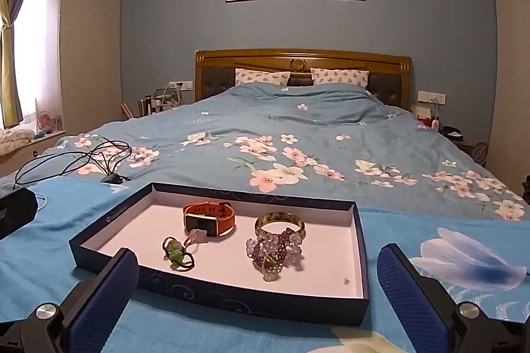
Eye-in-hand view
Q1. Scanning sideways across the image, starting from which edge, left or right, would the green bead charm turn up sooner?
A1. left

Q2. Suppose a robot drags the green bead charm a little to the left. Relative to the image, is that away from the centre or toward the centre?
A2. away from the centre

